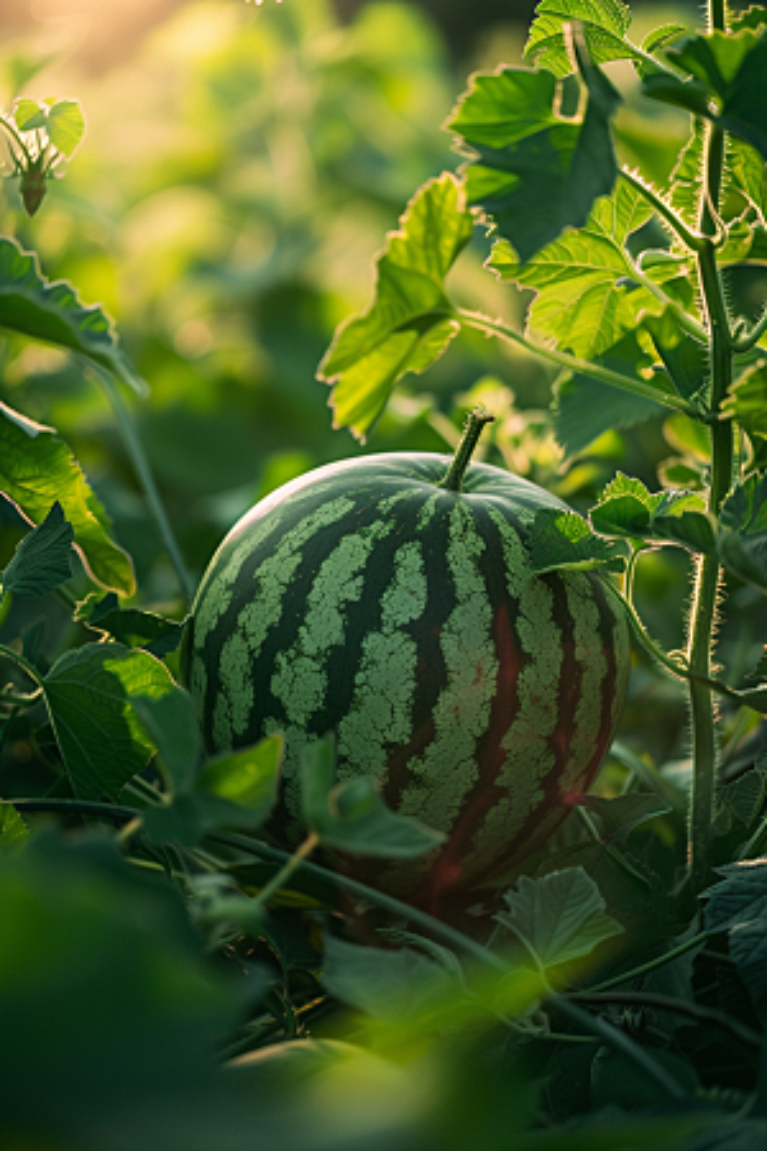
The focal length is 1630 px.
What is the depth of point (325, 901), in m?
0.870
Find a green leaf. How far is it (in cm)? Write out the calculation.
Location: (400, 308)
Opposite edges: (346, 425), (456, 180)
Apparent span = sqrt((456 - 346)**2 + (425 - 180)**2) = 269 px
True span ~ 14.3 cm
Depth = focal length * true span / apparent span = 1630 * 14.3 / 269 = 86.7 cm
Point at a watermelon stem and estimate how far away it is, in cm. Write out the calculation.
Location: (466, 448)
Opposite edges: (448, 489), (481, 407)
Apparent span = sqrt((481 - 448)**2 + (489 - 407)**2) = 88 px
True span ~ 5.1 cm
Depth = focal length * true span / apparent span = 1630 * 5.1 / 88 = 94.5 cm
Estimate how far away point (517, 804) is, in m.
0.893
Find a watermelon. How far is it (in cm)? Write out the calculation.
Location: (412, 653)
Opposite edges: (239, 525), (586, 786)
Apparent span = sqrt((586 - 239)**2 + (786 - 525)**2) = 434 px
True span ~ 23.7 cm
Depth = focal length * true span / apparent span = 1630 * 23.7 / 434 = 89.0 cm
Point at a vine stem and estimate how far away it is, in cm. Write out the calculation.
Location: (576, 361)
Opposite edges: (453, 313), (699, 415)
Apparent span = sqrt((699 - 453)**2 + (415 - 313)**2) = 266 px
True span ~ 13.8 cm
Depth = focal length * true span / apparent span = 1630 * 13.8 / 266 = 84.6 cm
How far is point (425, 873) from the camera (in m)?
0.904
